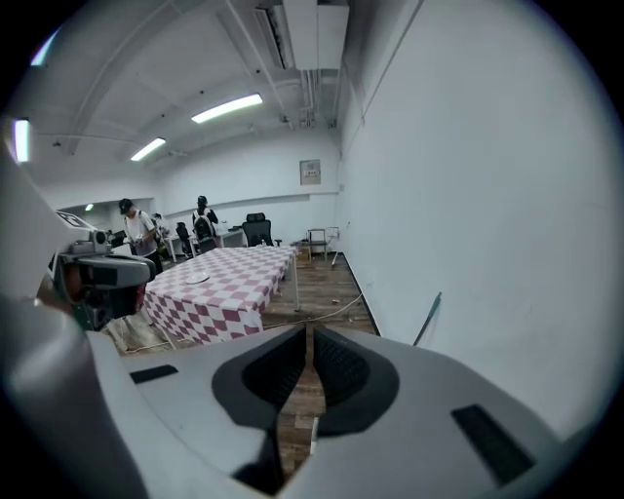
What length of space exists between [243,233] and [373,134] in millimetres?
3453

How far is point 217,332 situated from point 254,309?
0.291 m

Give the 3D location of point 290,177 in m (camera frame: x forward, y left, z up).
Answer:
(3.070, 0.479, 1.707)

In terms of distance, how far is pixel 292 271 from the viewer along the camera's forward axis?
58.97 inches

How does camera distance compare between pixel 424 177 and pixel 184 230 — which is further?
pixel 184 230

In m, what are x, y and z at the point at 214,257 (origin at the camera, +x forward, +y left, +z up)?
(1.216, 0.900, -0.037)

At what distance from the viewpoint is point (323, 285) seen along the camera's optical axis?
2170 mm

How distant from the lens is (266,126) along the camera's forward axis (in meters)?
2.578

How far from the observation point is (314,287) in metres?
2.100

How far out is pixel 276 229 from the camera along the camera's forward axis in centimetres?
351.7

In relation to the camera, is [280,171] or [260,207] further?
[260,207]

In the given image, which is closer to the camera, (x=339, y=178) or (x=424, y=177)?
(x=424, y=177)

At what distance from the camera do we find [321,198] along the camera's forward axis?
3188 millimetres

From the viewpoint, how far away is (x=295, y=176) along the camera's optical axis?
3053 millimetres

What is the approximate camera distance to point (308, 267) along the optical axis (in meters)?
2.817

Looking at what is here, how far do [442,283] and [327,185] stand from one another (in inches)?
120.31

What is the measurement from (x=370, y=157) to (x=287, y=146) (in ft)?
7.941
